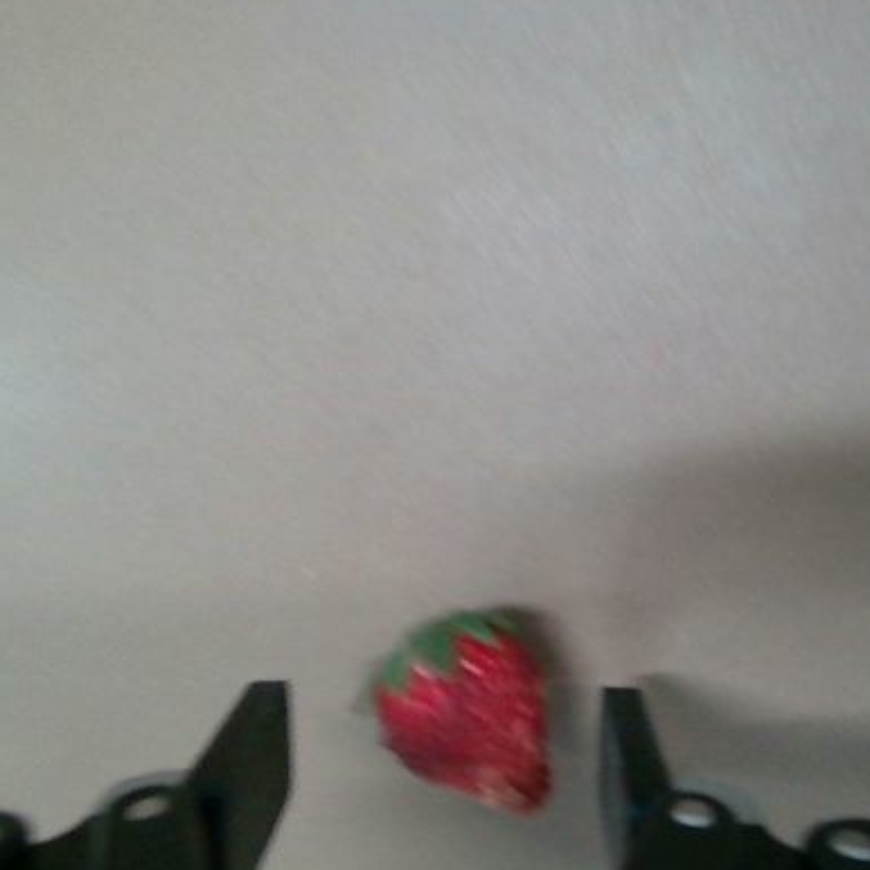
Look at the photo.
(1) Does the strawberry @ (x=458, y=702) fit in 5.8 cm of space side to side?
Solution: Yes
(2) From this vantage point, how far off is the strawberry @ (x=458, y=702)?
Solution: 16.7 cm
